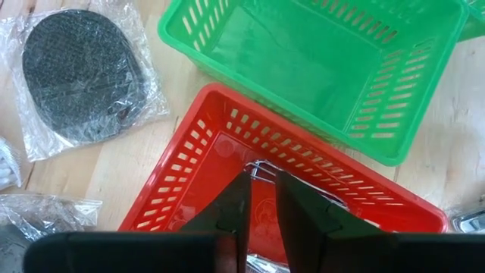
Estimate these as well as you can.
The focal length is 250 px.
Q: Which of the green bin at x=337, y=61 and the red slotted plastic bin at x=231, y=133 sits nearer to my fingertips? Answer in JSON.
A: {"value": "red slotted plastic bin"}
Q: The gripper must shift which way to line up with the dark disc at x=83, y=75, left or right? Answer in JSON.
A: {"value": "left"}
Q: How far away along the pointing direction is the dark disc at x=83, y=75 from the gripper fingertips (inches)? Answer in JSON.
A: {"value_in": 3.0}
